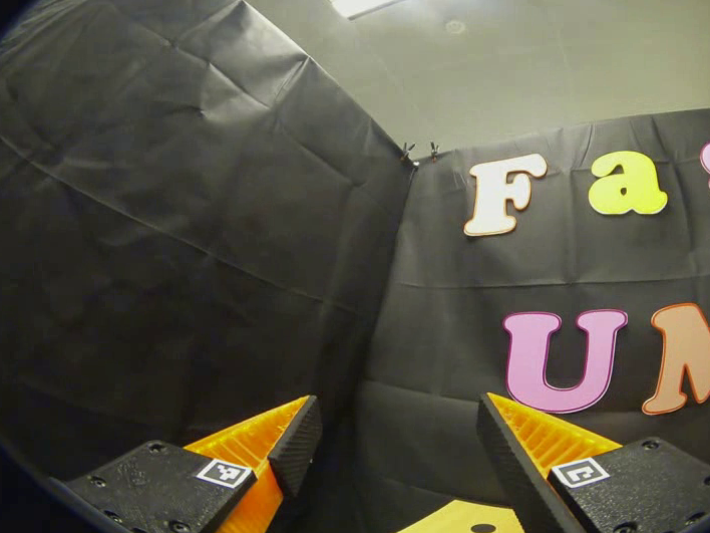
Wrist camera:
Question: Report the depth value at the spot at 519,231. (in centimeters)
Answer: 78.9 cm

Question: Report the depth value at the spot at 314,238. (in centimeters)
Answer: 79.3 cm

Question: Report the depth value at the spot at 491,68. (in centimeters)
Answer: 162.9 cm

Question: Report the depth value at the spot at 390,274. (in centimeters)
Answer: 104.4 cm

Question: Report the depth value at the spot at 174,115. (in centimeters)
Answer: 48.4 cm

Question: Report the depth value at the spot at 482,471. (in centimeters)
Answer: 56.7 cm

